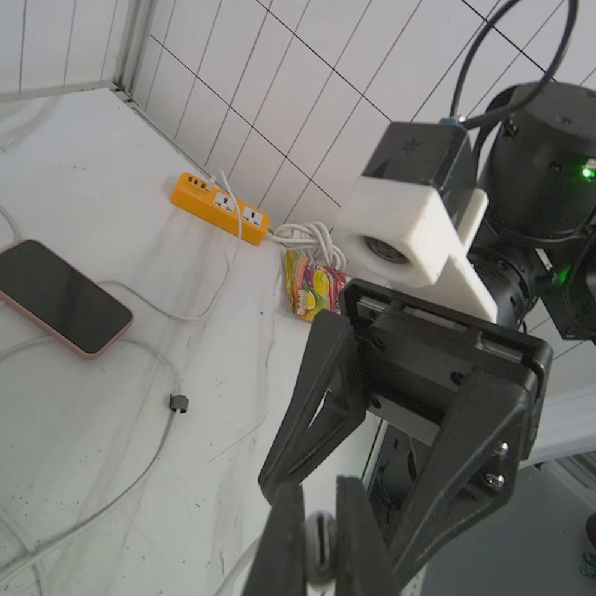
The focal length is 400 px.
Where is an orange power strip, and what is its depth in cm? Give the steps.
Position in the image: (198, 198)
Edge pixels: (176, 186), (267, 232)
Size in the image = sqrt((267 - 176)**2 + (232 - 186)**2) = 102 px
Actual size ~ 15.5 cm
Distance from the camera = focal length * actual size / size in the image = 400 * 15.5 / 102 = 60.8 cm
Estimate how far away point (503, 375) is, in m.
0.16
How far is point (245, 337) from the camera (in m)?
0.55
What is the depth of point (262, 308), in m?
0.60
